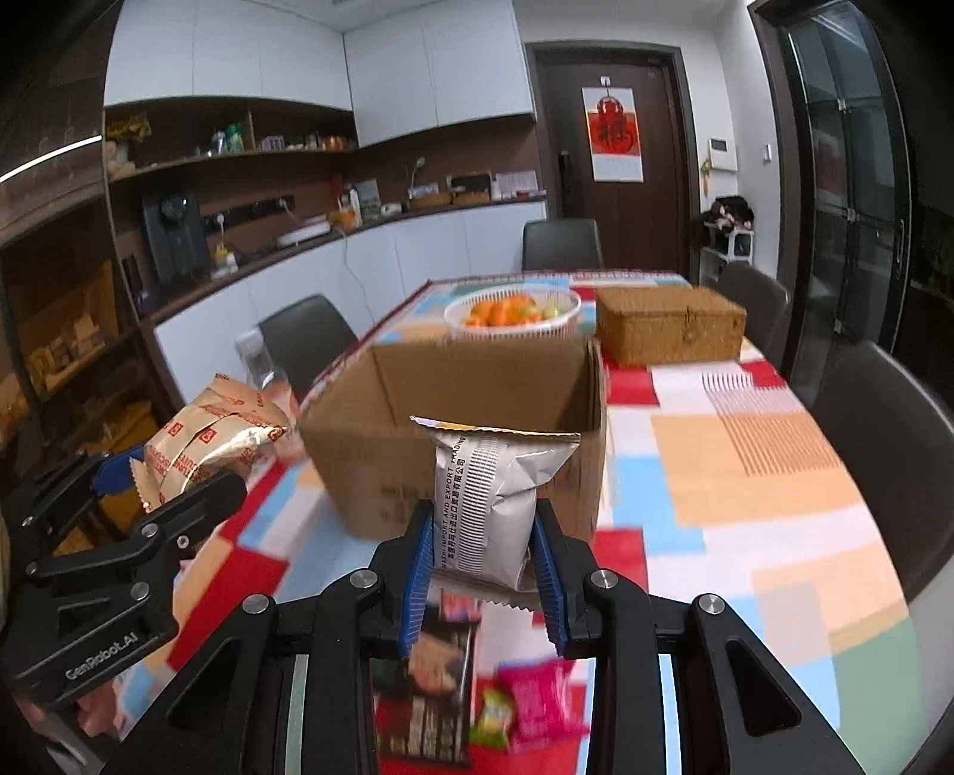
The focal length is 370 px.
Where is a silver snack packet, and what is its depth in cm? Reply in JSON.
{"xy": [495, 507], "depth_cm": 9.5}
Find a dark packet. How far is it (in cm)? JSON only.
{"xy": [430, 698], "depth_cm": 19.2}
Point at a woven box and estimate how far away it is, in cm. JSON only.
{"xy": [668, 322], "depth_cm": 51.4}
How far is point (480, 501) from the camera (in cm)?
9.6
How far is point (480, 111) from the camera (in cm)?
145.6
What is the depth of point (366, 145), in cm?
164.0
